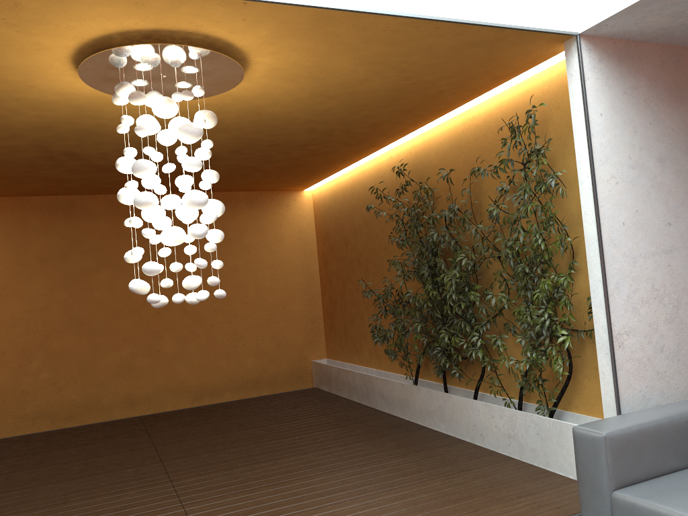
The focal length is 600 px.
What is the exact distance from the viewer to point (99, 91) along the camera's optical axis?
4.14 metres

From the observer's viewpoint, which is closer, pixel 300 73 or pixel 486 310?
pixel 300 73

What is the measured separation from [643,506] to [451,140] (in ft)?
12.2

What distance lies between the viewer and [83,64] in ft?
11.4

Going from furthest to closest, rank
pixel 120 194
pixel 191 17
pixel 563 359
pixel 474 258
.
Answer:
pixel 474 258 → pixel 563 359 → pixel 120 194 → pixel 191 17

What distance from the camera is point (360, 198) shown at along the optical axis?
25.0 ft

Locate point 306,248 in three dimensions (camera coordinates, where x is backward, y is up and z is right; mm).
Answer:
(-9105, 139, -580)

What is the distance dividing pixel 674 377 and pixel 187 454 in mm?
4264

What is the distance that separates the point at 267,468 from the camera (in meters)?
5.07

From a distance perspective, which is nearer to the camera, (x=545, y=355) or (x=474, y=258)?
(x=545, y=355)

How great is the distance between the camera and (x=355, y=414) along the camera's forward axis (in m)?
6.86

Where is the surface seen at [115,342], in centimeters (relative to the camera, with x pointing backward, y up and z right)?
(-794, -112, -304)

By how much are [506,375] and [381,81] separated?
2.70 metres

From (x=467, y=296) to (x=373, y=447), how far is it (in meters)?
1.63

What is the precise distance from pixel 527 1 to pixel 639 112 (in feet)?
3.64

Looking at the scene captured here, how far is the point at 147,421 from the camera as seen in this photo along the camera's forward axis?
24.6 feet

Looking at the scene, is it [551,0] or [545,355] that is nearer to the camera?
[551,0]

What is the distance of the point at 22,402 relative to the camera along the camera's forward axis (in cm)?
746

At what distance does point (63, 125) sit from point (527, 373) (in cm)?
427

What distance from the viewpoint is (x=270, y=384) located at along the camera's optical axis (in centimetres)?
872

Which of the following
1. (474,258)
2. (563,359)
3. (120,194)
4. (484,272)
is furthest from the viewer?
(484,272)

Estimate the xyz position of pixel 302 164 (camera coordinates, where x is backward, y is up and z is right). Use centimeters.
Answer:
(-721, 113, -51)

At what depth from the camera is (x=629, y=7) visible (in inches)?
139
